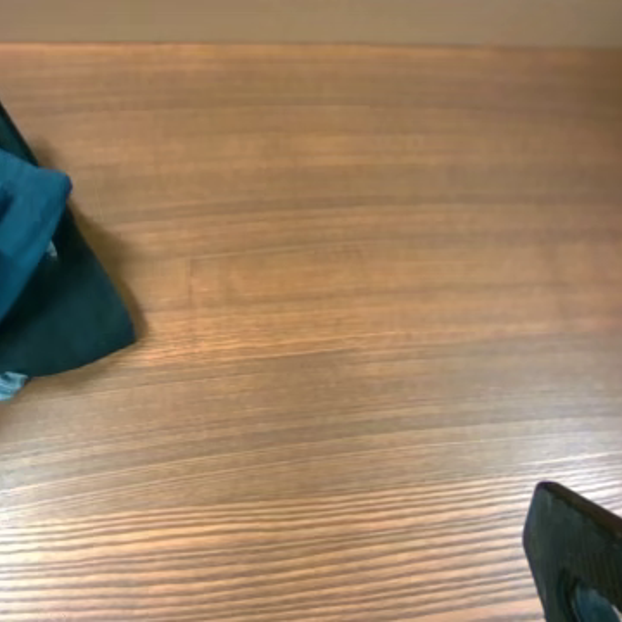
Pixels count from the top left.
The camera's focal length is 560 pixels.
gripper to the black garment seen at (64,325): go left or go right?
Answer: My answer: left.
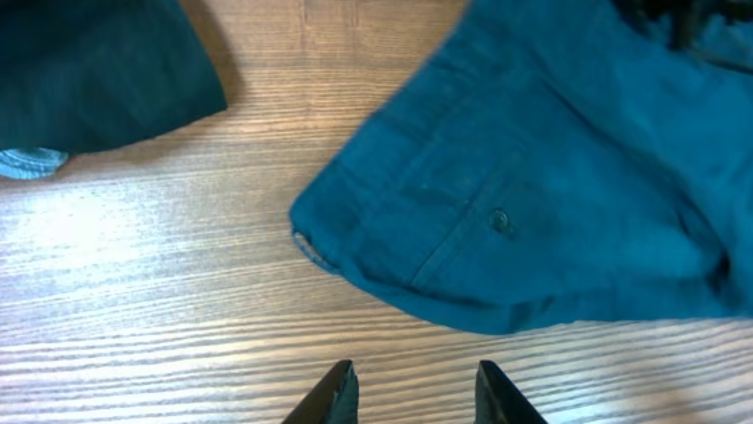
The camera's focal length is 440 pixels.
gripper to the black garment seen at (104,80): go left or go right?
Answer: My answer: left.
